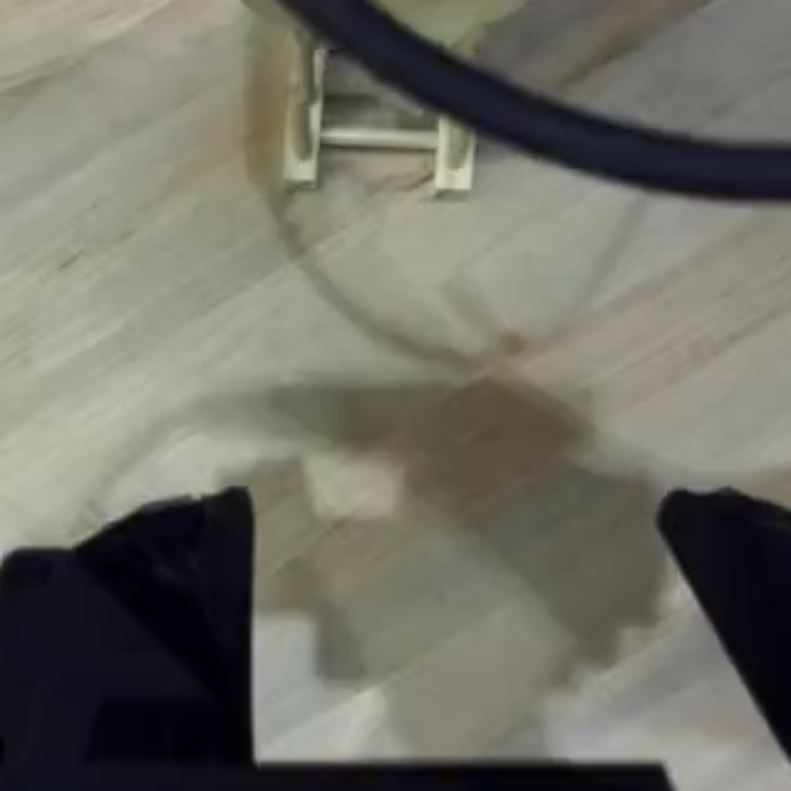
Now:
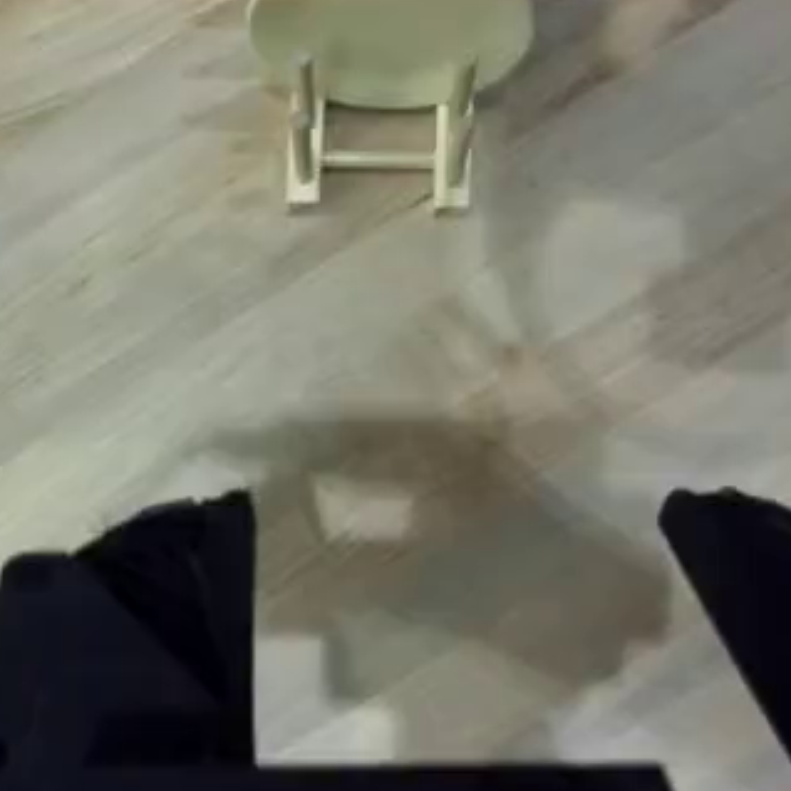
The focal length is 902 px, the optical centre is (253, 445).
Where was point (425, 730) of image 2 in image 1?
[420, 718]
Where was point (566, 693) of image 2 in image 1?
[565, 680]
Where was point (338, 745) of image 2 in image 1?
[334, 734]
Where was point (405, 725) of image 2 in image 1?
[398, 717]
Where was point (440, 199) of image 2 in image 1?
[441, 181]
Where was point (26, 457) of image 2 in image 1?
[12, 440]
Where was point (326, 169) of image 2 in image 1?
[324, 147]
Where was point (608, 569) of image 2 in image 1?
[607, 561]
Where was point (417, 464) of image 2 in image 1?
[415, 453]
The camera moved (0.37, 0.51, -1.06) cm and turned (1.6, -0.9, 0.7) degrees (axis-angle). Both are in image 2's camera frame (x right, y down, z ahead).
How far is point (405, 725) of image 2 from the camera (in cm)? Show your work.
In image 1: (398, 717)
Lens distortion: small
With the camera's turn undone = (398, 717) rotated by (-1.6, 0.9, -0.7) degrees = (417, 744)
Disparity in y = 744 - 725 = 19 px
Pixels from centre = 744 - 445 = 299 px
Depth = (focal length * move down - pixels from centre * move ahead) / disparity = (902 * 0.51 - 299 * (-1.06)) / 19 = (460.02 - (-316.94)) / 19 = 776.96 / 19 = 40.9 cm
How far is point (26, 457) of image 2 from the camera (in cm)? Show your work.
In image 1: (12, 440)
Lens distortion: small
With the camera's turn undone = (12, 440) rotated by (-1.6, 0.9, -0.7) degrees = (27, 468)
Disparity in y = 468 - 457 = 11 px
Pixels from centre = 468 - 445 = 23 px
Depth = (focal length * move down - pixels from centre * move ahead) / disparity = (902 * 0.51 - 23 * (-1.06)) / 11 = (460.02 - (-24.38)) / 11 = 484.4 / 11 = 44.0 cm
